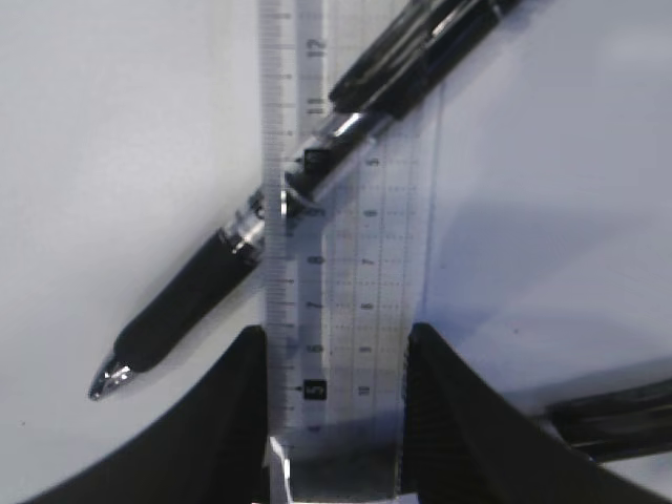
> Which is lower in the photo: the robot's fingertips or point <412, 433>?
Point <412, 433> is lower in the photo.
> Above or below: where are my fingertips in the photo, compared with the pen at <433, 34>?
The fingertips appear below the pen at <433, 34> in the photo.
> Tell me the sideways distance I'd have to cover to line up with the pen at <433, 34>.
Around 1.9 centimeters to the right.
